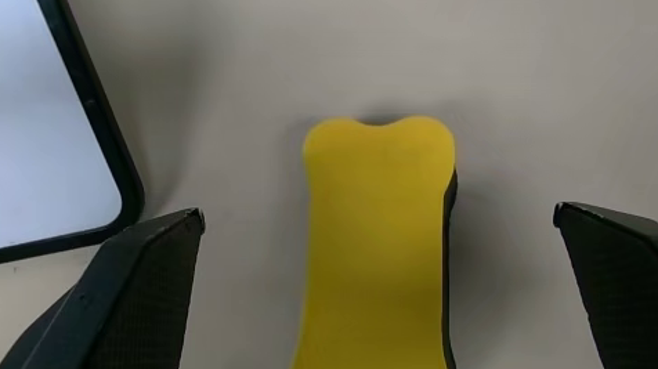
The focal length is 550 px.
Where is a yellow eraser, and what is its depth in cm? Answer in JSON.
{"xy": [375, 360], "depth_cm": 11.5}
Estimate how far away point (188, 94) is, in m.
0.143
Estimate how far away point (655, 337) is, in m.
0.073
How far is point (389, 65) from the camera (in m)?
0.139
